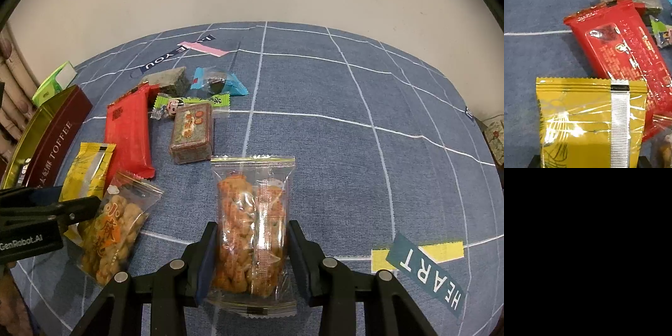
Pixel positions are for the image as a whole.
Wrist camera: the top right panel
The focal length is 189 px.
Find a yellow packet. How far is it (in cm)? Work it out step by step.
Position in the image: (587, 142)
Opposite edges: (540, 152), (638, 156)
Size in the image = √((638 − 540)² + (156 − 152)²) = 98 px
Real size ≈ 5.7 cm
Distance = focal length × real size / size in the image = 189 × 5.7 / 98 = 11.0 cm
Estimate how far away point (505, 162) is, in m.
0.121
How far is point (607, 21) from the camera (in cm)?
13.4
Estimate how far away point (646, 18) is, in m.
0.151
